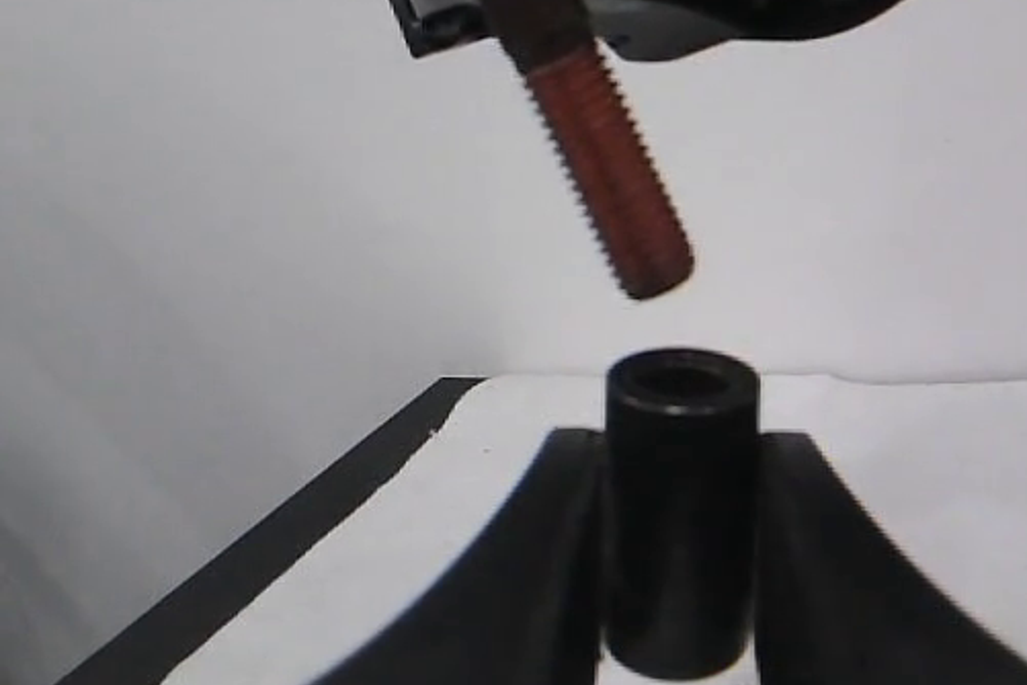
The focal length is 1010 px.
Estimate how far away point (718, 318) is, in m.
0.755
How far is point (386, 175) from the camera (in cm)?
79.2
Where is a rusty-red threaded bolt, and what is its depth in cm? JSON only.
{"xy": [609, 183], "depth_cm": 10.3}
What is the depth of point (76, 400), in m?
1.017
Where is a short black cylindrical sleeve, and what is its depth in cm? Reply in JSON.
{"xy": [681, 491], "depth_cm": 10.6}
